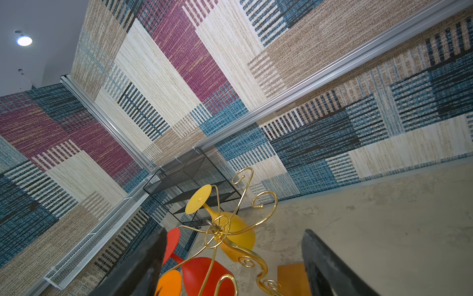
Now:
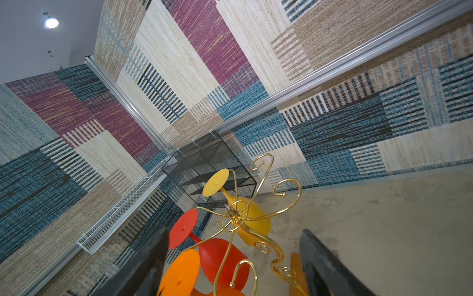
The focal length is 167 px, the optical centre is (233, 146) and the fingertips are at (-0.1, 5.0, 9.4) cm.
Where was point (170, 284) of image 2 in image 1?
out of view
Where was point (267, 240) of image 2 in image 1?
[250, 253]
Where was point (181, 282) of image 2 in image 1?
out of view
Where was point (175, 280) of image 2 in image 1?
out of view
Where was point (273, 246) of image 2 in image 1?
[257, 259]
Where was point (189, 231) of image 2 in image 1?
[171, 251]
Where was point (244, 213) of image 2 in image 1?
[226, 228]
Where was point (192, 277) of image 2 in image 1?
out of view
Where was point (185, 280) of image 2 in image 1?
out of view
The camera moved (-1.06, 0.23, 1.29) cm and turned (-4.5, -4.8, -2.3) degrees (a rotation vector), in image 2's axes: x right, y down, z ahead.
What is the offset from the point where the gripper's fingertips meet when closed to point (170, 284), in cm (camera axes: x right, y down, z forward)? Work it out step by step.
Same point in image 1: out of view, so can't triangulate
Depth by eye ≈ 23.1 cm
Right of the camera ≈ -8.8 cm
Down from the camera ≈ 18.0 cm
Offset = (right, down, depth) − fingertips = (-8.8, 18.0, 23.1) − (-0.1, 5.0, 9.4) = (-8.7, 13.0, 13.7) cm
If I closed now, would that point be between the fingertips? no
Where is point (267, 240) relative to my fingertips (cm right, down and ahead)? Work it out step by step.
Same point in image 1: (250, 253)
Lens distortion: small
Without the rotation = (250, 253) rotated by (4.5, 4.8, 2.3) degrees = (259, 237)
Shift in x = 259 − 267 = -8 px, too small to triangulate
Depth by eye ≈ 29.3 cm
Right of the camera ≈ 5.9 cm
Down from the camera ≈ 15.5 cm
Offset = (right, down, depth) − fingertips = (5.9, 15.5, 29.3) − (-0.1, 5.0, 9.4) = (6.0, 10.5, 19.9) cm
If I closed now, would that point be between the fingertips? no
